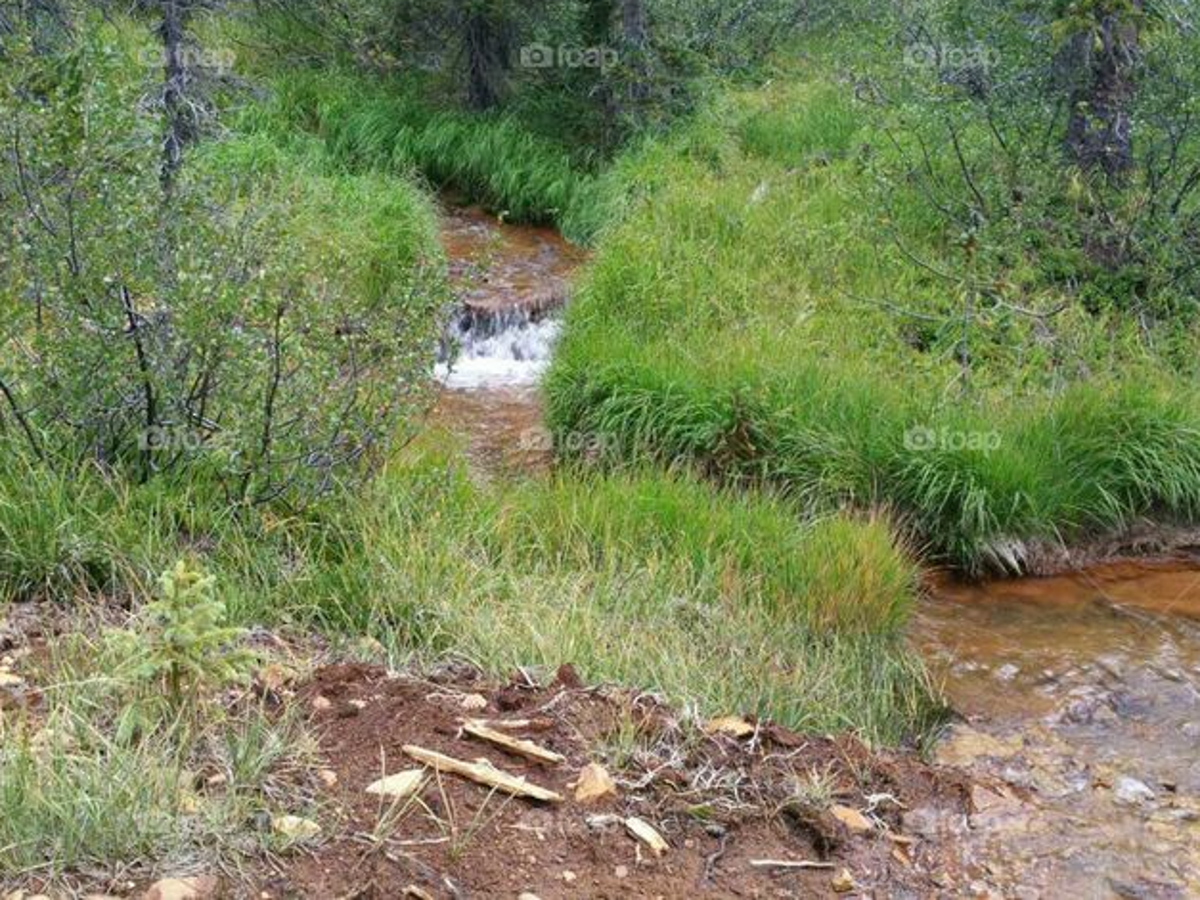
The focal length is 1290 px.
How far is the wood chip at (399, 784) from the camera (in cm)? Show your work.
Endpoints: (365, 793), (425, 775)
Physical size ≈ 16.8 cm
Size in the image = √((425 − 365)² + (793 − 775)²) = 63 px
Distance from the camera = focal length × physical size ÷ size in the image = 1290 × 16.8 ÷ 63 = 344.0 cm
